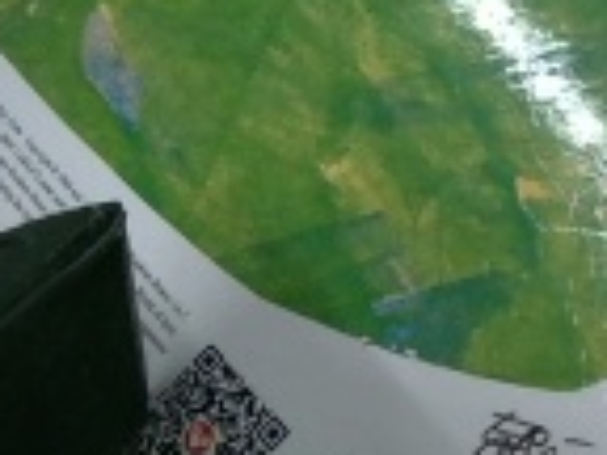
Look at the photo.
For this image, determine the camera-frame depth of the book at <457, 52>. Around 100 mm
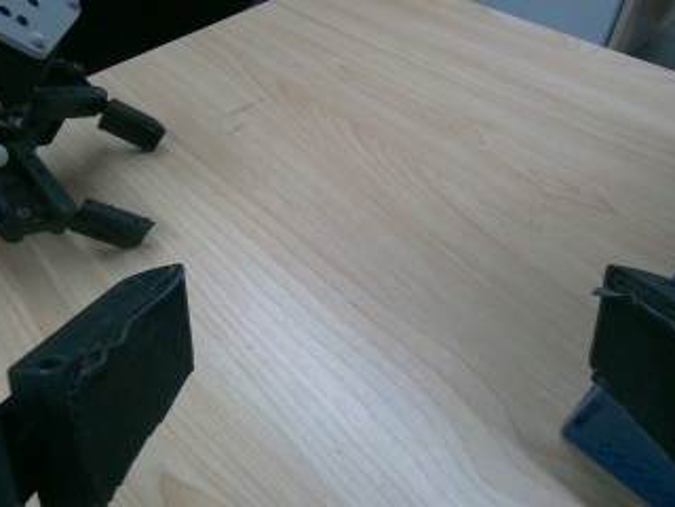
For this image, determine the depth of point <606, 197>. Around 286 mm
